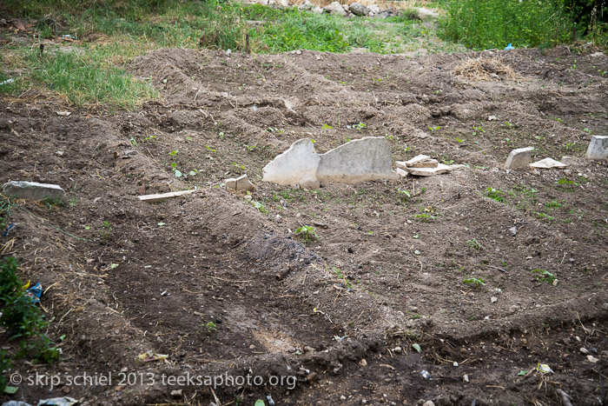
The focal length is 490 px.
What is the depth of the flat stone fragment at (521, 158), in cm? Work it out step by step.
Edge pixels: (504, 167), (533, 147)
Real span ≈ 38.4 cm
Span in the image = √((533 - 504)² + (167 - 147)²) = 35 px
Depth = focal length · real span / span in the image = 490 · 38.4 / 35 = 537.6 cm
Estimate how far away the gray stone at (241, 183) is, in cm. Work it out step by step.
Edge pixels: (224, 185), (253, 184)
Real span ≈ 25.9 cm
Span in the image = √((253 - 224)² + (185 - 184)²) = 29 px
Depth = focal length · real span / span in the image = 490 · 25.9 / 29 = 437.6 cm
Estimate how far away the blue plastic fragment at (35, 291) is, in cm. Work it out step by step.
Edge pixels: (36, 283), (36, 302)
Real span ≈ 11.2 cm
Span in the image = 302 - 283 = 19 px
Depth = focal length · real span / span in the image = 490 · 11.2 / 19 = 288.8 cm
